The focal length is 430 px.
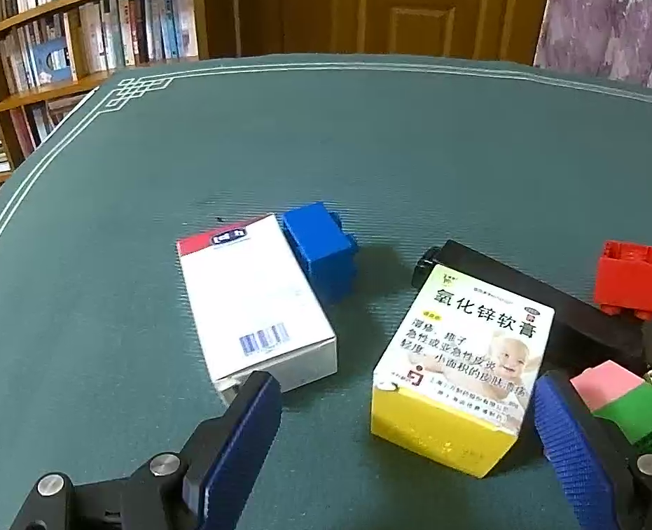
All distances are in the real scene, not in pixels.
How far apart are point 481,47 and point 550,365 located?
1178mm

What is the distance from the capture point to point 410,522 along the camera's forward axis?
4.86 inches

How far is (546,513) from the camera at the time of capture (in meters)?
0.12

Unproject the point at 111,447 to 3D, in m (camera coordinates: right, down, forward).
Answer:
(-0.089, 0.071, 0.147)

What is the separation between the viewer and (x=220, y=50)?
1013 mm

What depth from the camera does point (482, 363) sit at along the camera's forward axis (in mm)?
117

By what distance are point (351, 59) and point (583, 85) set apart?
0.27 m

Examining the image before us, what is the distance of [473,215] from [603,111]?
258 millimetres

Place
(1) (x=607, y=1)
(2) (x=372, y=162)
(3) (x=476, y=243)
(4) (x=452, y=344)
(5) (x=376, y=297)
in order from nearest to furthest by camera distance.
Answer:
1. (4) (x=452, y=344)
2. (5) (x=376, y=297)
3. (3) (x=476, y=243)
4. (2) (x=372, y=162)
5. (1) (x=607, y=1)

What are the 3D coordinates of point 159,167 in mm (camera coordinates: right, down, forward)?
(-121, -68, 287)

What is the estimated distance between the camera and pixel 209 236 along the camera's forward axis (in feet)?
0.61

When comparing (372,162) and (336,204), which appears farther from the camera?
(372,162)

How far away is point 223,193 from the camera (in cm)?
25.9

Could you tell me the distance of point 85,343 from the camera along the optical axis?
0.603 ft

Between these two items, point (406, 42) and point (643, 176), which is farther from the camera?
point (406, 42)

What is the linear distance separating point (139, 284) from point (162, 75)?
0.32 metres

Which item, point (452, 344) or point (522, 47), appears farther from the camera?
point (522, 47)

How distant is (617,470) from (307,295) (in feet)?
0.40

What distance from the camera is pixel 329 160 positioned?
279mm

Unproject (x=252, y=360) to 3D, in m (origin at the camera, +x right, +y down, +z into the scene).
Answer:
(-0.026, 0.032, 0.144)

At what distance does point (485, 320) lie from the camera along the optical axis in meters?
0.13

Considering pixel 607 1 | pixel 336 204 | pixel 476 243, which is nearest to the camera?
pixel 476 243

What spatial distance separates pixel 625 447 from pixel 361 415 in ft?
0.33
